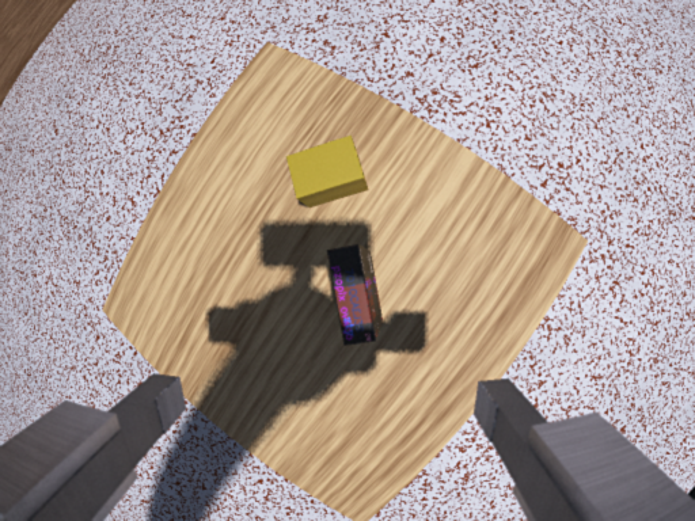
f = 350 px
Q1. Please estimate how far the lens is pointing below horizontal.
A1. approx. 82°

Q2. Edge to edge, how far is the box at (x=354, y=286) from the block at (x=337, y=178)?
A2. approx. 41 millimeters

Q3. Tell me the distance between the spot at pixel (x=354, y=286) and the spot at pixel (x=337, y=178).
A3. approx. 78 millimeters

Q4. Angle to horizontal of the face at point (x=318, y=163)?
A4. approx. 0°

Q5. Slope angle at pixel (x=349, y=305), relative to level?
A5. approx. 0°

